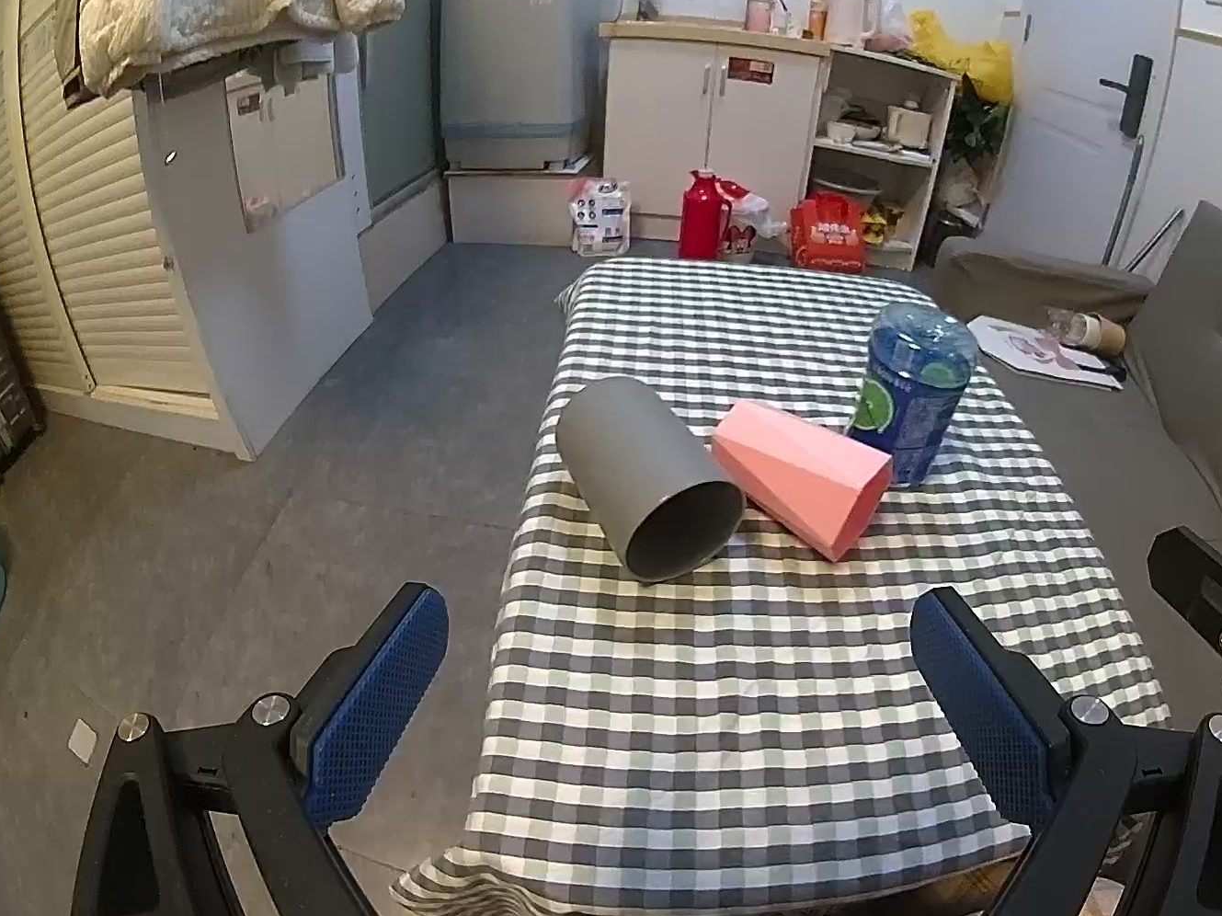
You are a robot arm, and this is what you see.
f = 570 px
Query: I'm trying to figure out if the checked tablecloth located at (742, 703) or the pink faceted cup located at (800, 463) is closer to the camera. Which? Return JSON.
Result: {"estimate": "checked tablecloth"}
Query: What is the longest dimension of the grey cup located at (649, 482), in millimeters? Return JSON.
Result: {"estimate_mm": 119}
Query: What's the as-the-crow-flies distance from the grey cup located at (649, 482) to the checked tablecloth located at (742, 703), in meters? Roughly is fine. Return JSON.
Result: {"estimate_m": 0.12}
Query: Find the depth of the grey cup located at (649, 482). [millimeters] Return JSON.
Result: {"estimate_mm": 265}
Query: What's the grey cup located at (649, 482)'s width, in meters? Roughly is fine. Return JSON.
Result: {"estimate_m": 0.07}
